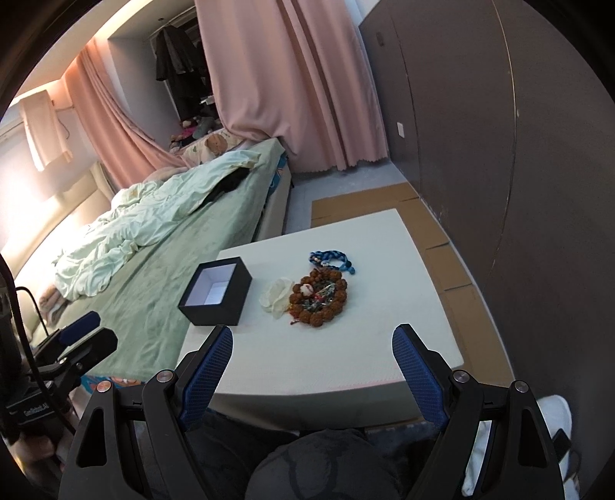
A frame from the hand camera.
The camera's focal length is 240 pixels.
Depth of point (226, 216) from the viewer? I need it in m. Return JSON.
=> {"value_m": 0.758}
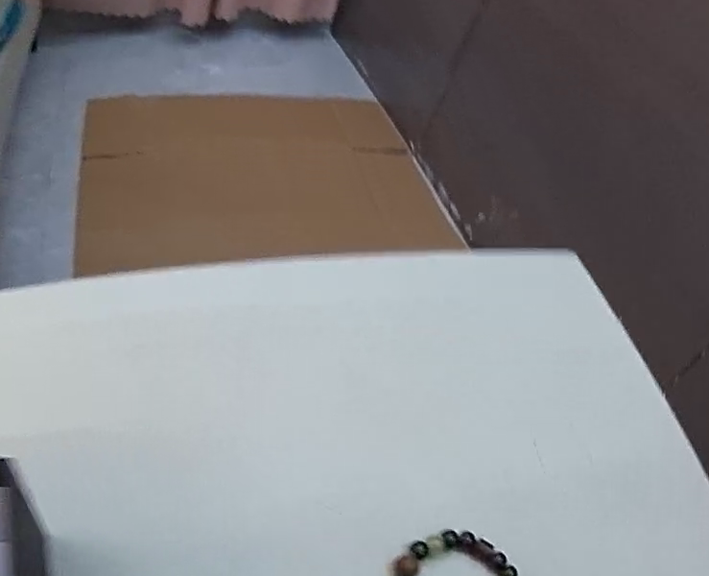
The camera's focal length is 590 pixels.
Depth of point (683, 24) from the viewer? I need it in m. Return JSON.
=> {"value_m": 0.636}
